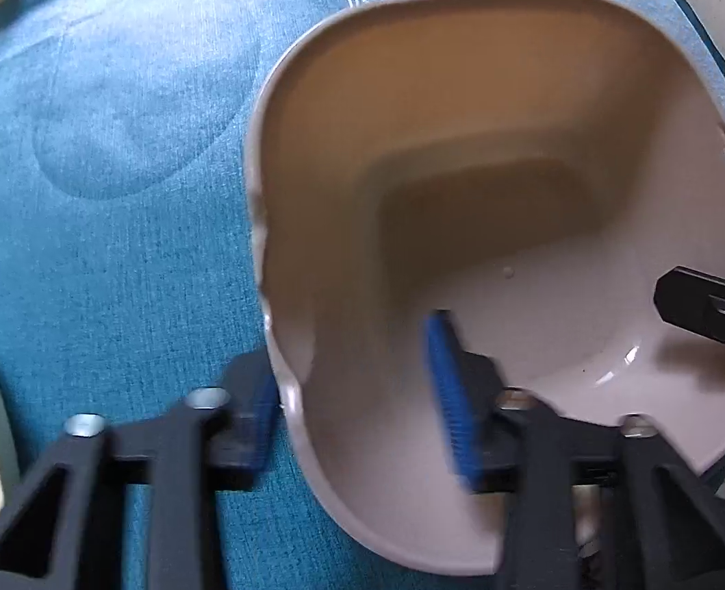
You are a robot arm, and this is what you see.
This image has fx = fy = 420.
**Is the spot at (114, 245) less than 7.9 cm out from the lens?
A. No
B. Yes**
A

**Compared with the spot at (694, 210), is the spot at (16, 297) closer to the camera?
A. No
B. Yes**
A

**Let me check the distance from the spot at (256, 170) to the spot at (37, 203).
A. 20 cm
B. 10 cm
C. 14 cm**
C

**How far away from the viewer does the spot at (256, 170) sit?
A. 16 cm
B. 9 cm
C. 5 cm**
B

